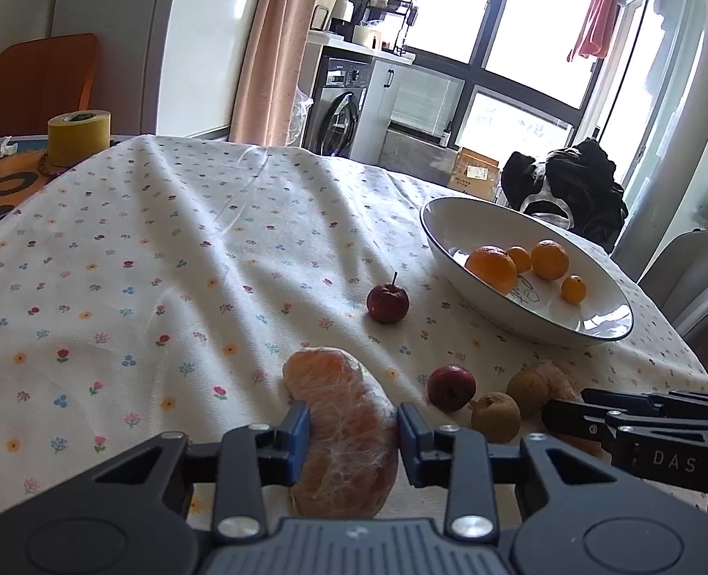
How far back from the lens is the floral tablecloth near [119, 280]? It's about 216 millimetres away.
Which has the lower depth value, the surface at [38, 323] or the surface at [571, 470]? The surface at [571, 470], by the look of it.
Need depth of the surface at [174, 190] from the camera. Around 308 millimetres.
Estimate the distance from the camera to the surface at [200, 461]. Maybe 85 millimetres.
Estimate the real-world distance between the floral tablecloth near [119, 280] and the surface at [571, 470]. Close to 246 millimetres.
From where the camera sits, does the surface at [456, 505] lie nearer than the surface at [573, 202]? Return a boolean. true
